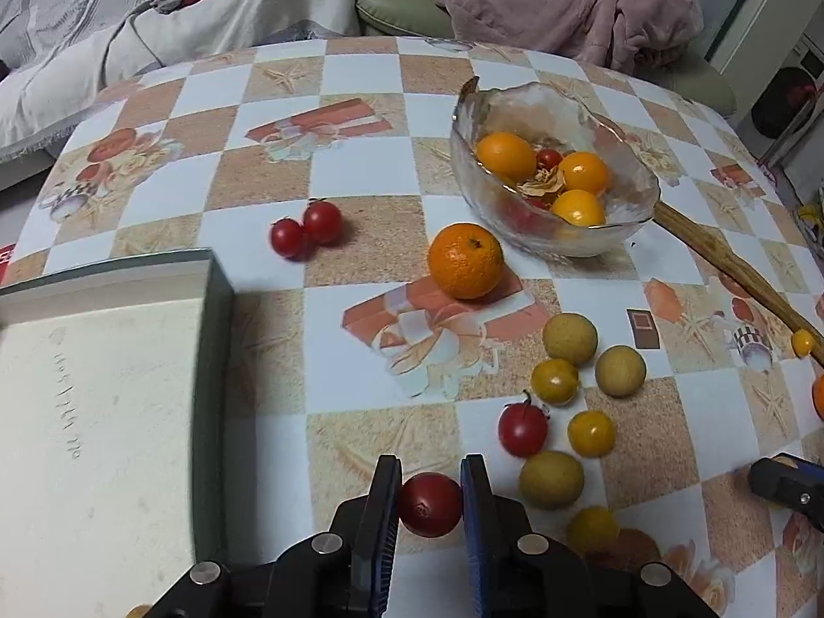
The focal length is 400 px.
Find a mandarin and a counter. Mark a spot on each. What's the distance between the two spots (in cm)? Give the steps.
Mandarin: at (465, 260), depth: about 17.6 cm
Counter: at (363, 193), depth: about 21.9 cm
Difference across the image: about 7.7 cm
Depth difference = 21.9 - 17.6 = 4.3 cm
Total distance = sqrt(difference across the image^2 + depth difference^2) = sqrt(7.7^2 + 4.3^2) = 8.8 cm
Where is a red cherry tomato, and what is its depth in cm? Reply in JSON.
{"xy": [429, 503], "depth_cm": 11.0}
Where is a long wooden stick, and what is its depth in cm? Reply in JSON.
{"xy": [746, 284], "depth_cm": 23.8}
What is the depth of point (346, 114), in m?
0.249
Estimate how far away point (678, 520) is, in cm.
17.0
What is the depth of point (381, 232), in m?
0.210
